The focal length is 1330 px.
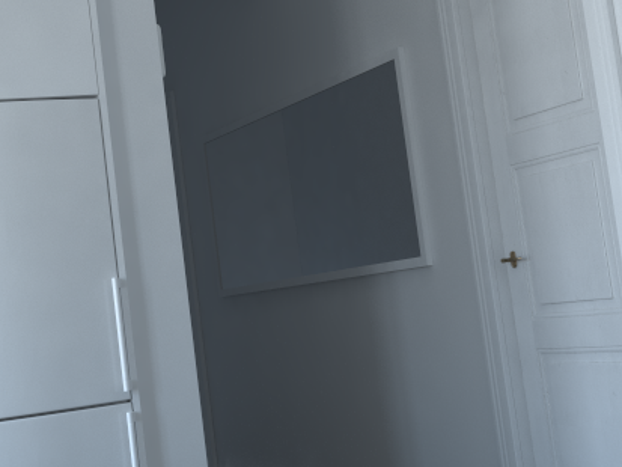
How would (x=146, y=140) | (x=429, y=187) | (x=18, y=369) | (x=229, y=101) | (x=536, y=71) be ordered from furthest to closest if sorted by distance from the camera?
(x=229, y=101) > (x=429, y=187) > (x=536, y=71) > (x=146, y=140) > (x=18, y=369)

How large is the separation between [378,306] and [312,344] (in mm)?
764

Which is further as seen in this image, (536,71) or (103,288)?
(536,71)

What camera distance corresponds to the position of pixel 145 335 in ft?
14.4

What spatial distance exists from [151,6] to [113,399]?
134cm

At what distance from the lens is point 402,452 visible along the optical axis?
610cm

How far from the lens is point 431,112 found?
5.61 m

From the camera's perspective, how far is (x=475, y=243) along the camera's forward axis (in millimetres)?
5358

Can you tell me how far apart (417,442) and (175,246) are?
1.98 metres

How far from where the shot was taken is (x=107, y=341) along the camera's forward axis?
4238 millimetres

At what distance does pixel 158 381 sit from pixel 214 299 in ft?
11.8

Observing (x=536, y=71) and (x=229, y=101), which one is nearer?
(x=536, y=71)

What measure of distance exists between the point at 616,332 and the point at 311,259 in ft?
7.36

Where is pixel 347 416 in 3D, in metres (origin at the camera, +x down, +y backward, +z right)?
(0.89, -6.56, 0.17)

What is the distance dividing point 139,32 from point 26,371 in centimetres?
121

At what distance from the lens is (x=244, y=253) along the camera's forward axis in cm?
746

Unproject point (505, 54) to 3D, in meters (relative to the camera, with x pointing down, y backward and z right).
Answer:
(-0.70, -5.19, 0.76)

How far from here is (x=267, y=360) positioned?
290 inches

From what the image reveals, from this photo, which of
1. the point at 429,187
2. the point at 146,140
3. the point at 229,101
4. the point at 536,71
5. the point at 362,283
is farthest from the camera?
the point at 229,101

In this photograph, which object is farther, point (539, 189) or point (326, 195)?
point (326, 195)

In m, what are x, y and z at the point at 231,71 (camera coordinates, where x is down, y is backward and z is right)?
(-0.92, -7.46, -0.45)

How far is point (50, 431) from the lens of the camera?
4.11m

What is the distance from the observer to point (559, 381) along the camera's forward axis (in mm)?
5084
